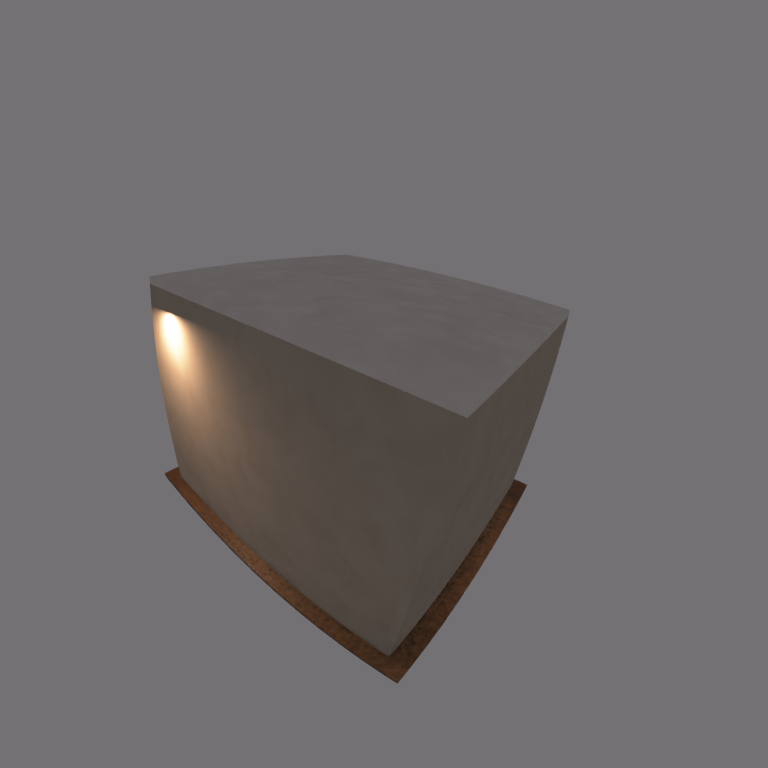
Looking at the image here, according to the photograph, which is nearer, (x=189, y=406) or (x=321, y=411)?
(x=321, y=411)

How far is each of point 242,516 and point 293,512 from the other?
43.35 inches

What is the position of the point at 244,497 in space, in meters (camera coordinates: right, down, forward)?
(-1.332, 1.084, 3.179)

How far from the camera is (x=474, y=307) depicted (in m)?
3.142

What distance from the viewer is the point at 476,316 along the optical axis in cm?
284.1

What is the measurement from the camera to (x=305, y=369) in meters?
2.044

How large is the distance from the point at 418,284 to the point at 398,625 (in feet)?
10.781

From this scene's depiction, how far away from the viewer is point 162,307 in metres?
3.143

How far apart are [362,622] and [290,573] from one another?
90.7cm

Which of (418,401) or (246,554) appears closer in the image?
(418,401)

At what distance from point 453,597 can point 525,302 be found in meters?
3.339

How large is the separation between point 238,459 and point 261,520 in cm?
64.9

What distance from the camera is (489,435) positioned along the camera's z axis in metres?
2.083

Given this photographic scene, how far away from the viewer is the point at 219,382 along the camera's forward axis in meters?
2.756

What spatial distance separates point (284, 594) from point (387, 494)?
7.184ft

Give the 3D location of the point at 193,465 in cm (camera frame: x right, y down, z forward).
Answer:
(-228.0, 97.5, 386.3)

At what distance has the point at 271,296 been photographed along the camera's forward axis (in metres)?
2.687

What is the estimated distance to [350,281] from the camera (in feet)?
11.569

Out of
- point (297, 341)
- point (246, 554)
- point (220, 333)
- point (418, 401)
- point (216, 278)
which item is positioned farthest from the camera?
point (246, 554)

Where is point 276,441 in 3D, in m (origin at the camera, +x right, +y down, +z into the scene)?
(-0.762, 0.408, 2.477)

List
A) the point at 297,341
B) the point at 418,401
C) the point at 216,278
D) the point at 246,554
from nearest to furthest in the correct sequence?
the point at 418,401 → the point at 297,341 → the point at 216,278 → the point at 246,554

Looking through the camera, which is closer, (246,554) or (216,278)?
(216,278)

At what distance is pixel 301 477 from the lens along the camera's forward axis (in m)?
2.429
